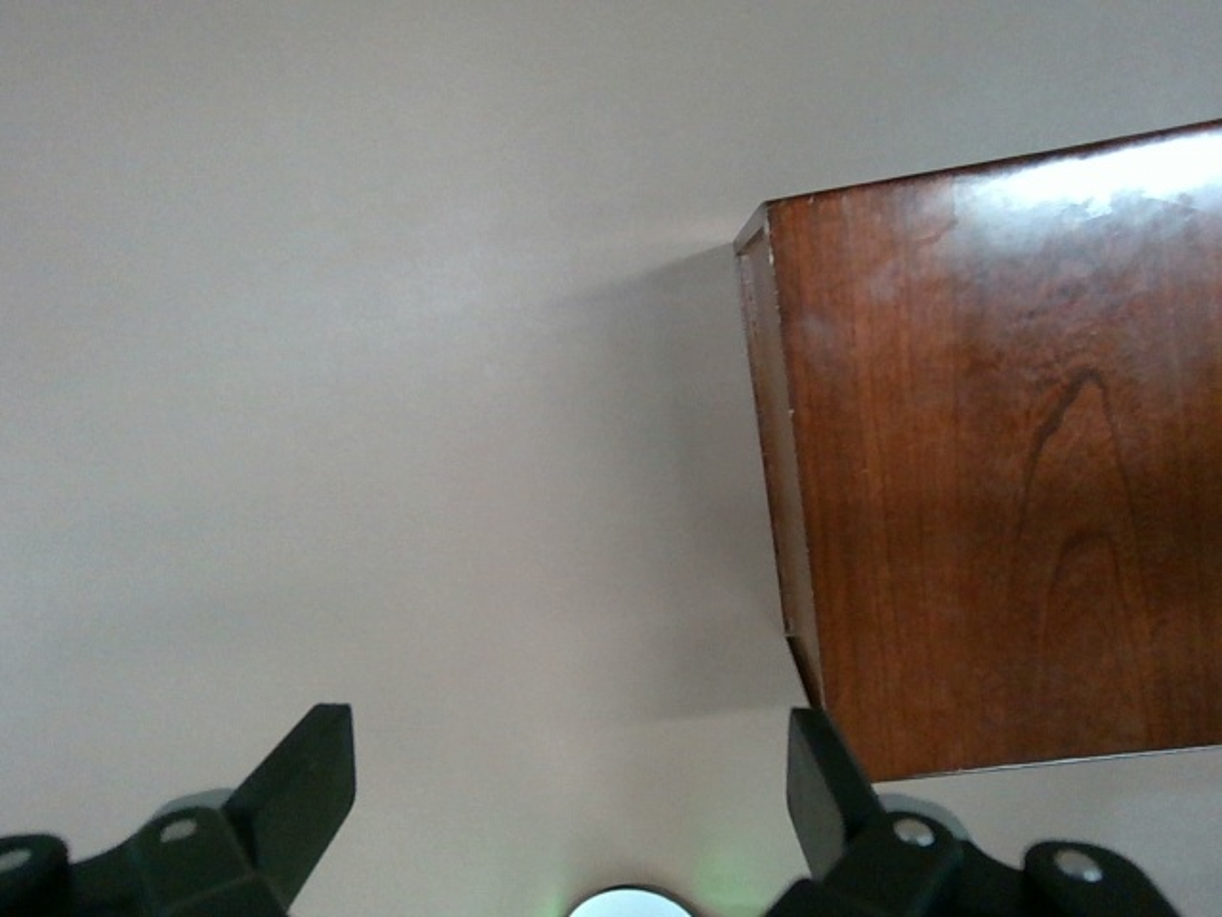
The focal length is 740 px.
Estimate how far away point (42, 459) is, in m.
0.673
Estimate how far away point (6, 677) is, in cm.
71.9
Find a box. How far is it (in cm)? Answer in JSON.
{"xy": [993, 459], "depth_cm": 40.1}
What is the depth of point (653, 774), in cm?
68.9
